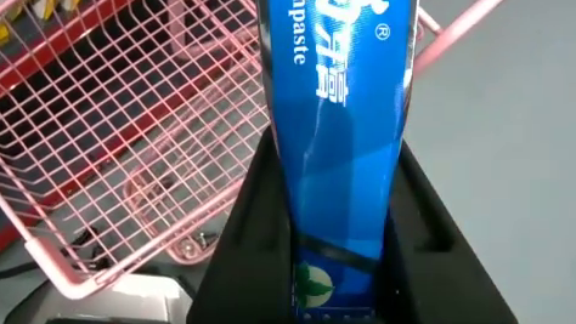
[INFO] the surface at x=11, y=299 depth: 41.1 inches.
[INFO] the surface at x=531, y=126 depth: 48.6 inches.
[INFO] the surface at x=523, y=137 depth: 48.2 inches.
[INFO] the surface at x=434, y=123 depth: 47.2 inches.
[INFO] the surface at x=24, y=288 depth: 41.2 inches.
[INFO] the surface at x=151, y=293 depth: 32.9 inches.
